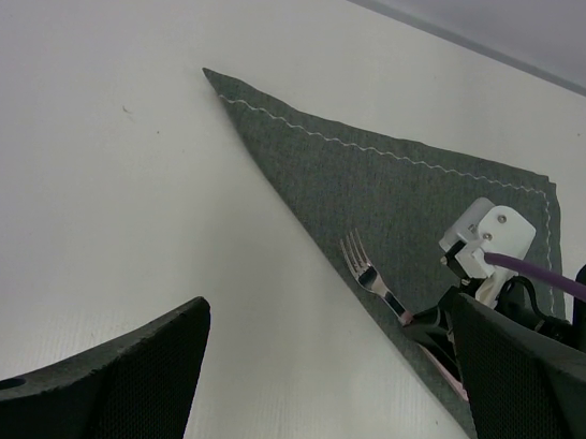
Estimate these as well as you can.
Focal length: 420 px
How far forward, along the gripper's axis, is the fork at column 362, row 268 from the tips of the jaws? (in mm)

186

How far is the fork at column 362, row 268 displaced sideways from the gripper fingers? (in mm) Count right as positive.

+35

